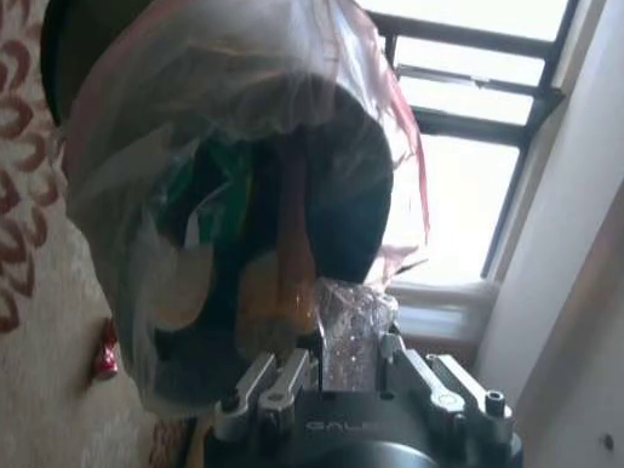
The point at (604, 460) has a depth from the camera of 97 inches.
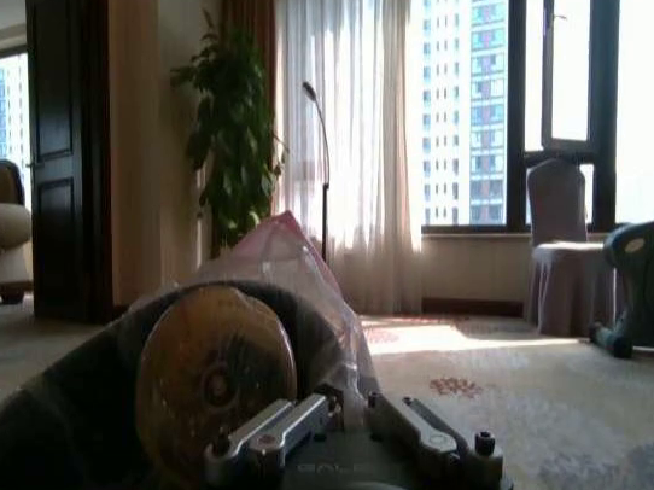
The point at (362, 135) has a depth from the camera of 130 inches.
